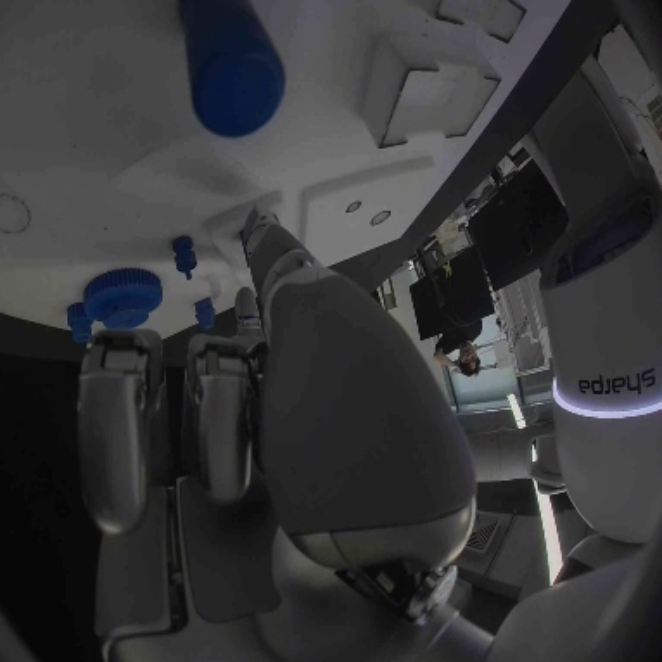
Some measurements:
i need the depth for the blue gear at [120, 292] 4.4 in
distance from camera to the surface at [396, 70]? 2.7 in
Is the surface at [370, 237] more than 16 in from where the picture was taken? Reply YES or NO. NO
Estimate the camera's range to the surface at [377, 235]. 10.6 in
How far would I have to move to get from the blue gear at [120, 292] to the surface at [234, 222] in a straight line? 3.5 in
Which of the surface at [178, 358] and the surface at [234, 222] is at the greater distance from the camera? the surface at [178, 358]
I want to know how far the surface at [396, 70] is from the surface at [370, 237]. 7.7 in
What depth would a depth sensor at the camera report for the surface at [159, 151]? 2.6 in
